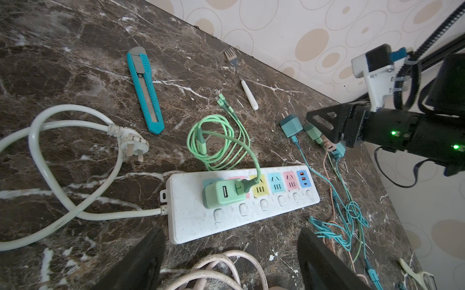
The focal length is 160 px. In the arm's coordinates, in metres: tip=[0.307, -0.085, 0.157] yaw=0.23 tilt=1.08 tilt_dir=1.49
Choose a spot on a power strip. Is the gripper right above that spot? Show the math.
Power strip: pixel (284, 191)
Spot straight below the gripper: (177, 243)
Error right in the picture ≈ 0.184 m
Error up in the picture ≈ 0.077 m
Picture right, in the arm's axes = (cos(yaw), sin(yaw)) = (cos(0.23), sin(0.23)) = (0.974, 0.228)
Picture up, in the arm's axes = (-sin(yaw), cos(yaw)) = (-0.228, 0.974)
Move = error right × picture right + error up × picture up = 0.184 × (0.974, 0.228) + 0.077 × (-0.228, 0.974) = (0.162, 0.117) m
Target = tip + move = (0.307, -0.085) + (0.162, 0.117) = (0.469, 0.032) m
Distance to move = √(0.162² + 0.117²) = 0.200 m
Lined up (within 0.02 m)? 0.200 ≥ 0.02, so no
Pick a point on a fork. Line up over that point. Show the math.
Fork: pixel (230, 52)
Spot straight below the gripper: (177, 243)
Error right in the picture ≈ 0.077 m
Error up in the picture ≈ 0.407 m
Picture right, in the arm's axes = (cos(yaw), sin(yaw)) = (cos(0.23), sin(0.23)) = (0.974, 0.228)
Picture up, in the arm's axes = (-sin(yaw), cos(yaw)) = (-0.228, 0.974)
Move = error right × picture right + error up × picture up = 0.077 × (0.974, 0.228) + 0.407 × (-0.228, 0.974) = (-0.018, 0.414) m
Target = tip + move = (0.307, -0.085) + (-0.018, 0.414) = (0.289, 0.329) m
Distance to move = √((-0.018)² + 0.414²) = 0.414 m
Lined up to begin with (within 0.02 m)? 0.414 ≥ 0.02, so no
